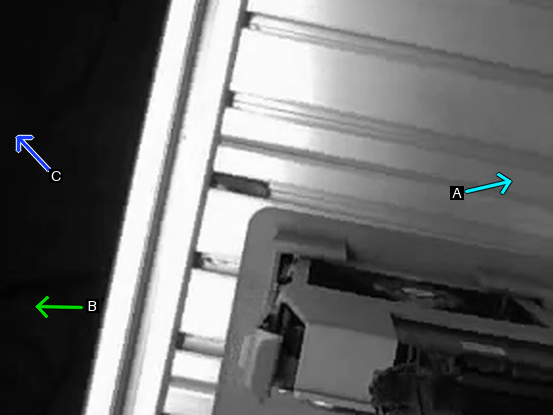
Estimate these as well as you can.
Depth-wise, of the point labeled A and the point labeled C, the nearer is the point labeled A.
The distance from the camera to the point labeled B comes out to 49.2 inches.
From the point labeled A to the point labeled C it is 39.8 inches.
